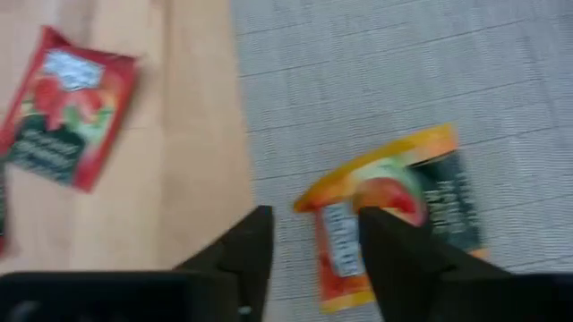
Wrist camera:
**Question:** I'm aiming for the packet seen at 70,102: left or right from here?
**Answer:** left

**Question:** How far is the packet seen at 70,102 beyond where the jaws currently end, along the gripper axis, in inches? Leave out the unit.
**Answer:** 2.4

